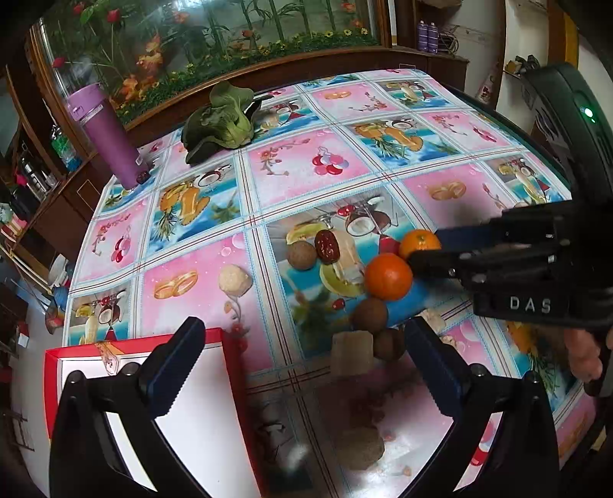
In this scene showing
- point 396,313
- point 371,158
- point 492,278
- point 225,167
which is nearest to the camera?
point 492,278

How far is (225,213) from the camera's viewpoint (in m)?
0.235

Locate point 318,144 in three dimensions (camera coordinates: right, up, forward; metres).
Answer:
(0.019, 0.140, 0.281)

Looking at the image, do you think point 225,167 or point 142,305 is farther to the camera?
point 225,167

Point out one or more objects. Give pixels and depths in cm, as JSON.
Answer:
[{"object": "fruit-print tablecloth", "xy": [307, 165], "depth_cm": 25.8}, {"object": "tray", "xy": [199, 429], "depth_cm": 11.7}]

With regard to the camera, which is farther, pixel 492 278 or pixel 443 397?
pixel 492 278

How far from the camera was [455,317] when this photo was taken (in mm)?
140

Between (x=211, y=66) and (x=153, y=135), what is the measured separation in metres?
0.448

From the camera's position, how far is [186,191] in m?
0.276

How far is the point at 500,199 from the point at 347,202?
18.0 cm

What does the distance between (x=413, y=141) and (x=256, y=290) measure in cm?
26.6

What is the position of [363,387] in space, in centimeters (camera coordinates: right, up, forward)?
(3.7, -8.4, 12.8)

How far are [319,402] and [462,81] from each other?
1.806 m

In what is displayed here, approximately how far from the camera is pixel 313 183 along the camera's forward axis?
238 millimetres

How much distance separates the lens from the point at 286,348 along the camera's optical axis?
5.97 inches

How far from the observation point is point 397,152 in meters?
0.250

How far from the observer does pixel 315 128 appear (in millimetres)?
308

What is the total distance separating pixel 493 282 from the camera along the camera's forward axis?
79mm
